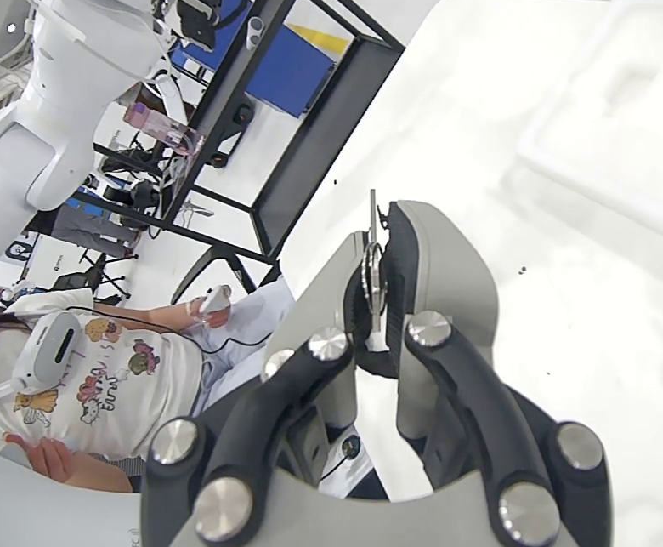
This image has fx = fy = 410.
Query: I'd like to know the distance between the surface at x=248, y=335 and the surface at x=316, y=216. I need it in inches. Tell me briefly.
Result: Straight-line distance, the surface at x=248, y=335 to the surface at x=316, y=216: 13.7in.
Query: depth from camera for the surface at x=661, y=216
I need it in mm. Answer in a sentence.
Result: In camera coordinates, the surface at x=661, y=216 has a depth of 284mm.
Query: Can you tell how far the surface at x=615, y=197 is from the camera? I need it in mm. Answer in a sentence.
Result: The camera sees the surface at x=615, y=197 at a depth of 316mm.
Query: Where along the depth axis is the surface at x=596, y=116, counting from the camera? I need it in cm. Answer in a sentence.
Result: From the viewpoint of this photo, the surface at x=596, y=116 is 34.9cm away.
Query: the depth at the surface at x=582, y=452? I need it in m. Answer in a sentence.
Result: The distance between the lens and the surface at x=582, y=452 is 0.068m.
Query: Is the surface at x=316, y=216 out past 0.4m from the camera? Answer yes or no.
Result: yes
